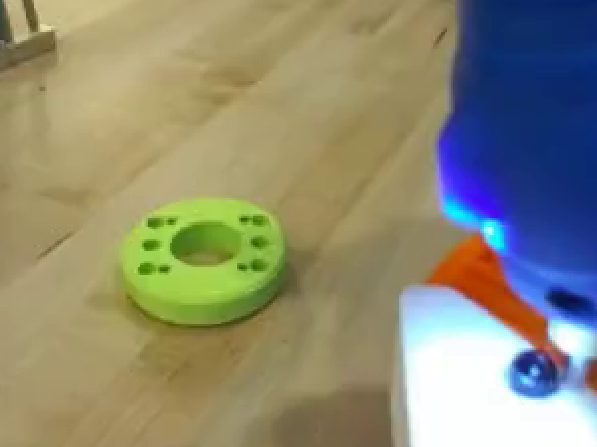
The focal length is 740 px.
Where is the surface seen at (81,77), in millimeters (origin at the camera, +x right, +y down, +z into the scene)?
(-169, -115, 596)

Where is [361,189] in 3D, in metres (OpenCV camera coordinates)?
(0.042, -0.023, 0.482)

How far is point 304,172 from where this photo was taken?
19.46 inches

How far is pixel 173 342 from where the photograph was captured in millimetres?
378

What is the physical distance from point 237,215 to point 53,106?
0.21 metres

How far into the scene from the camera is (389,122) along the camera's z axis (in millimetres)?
549

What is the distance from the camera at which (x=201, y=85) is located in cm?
59.0

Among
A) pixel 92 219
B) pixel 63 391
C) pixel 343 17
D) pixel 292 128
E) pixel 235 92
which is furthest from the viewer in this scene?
pixel 343 17

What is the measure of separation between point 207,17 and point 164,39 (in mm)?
59

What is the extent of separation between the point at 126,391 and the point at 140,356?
2.0 cm

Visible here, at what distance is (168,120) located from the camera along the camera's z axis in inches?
21.54

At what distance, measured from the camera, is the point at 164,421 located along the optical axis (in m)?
0.34

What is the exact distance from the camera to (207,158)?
0.51 meters

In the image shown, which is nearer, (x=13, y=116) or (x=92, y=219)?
(x=92, y=219)

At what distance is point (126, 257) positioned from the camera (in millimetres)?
397

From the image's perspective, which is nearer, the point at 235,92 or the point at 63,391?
the point at 63,391

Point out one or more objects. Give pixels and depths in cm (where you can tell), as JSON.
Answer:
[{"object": "screw", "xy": [537, 373]}, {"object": "tabletop", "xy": [195, 87], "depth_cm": 58.7}]

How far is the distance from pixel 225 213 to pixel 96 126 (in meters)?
0.16
